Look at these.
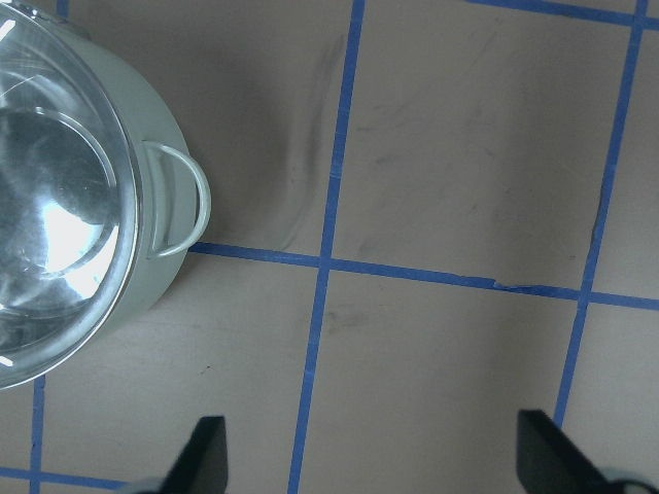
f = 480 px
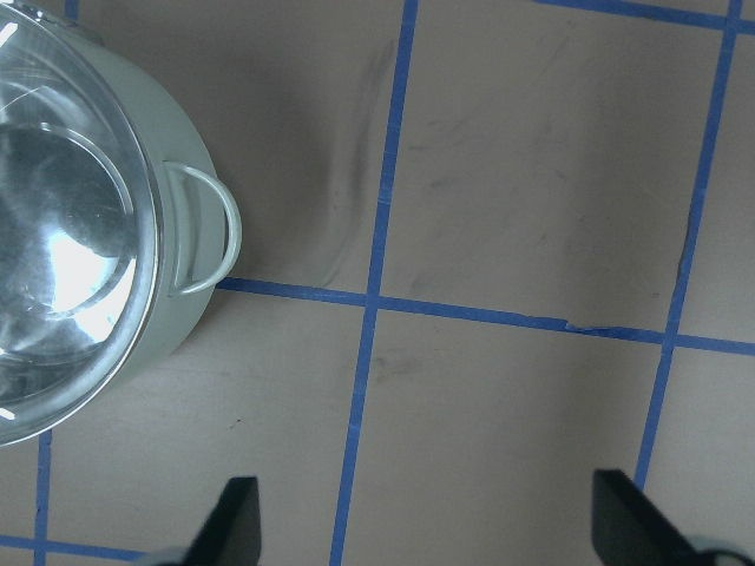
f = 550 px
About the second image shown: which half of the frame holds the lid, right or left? left
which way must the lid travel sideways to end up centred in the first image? right
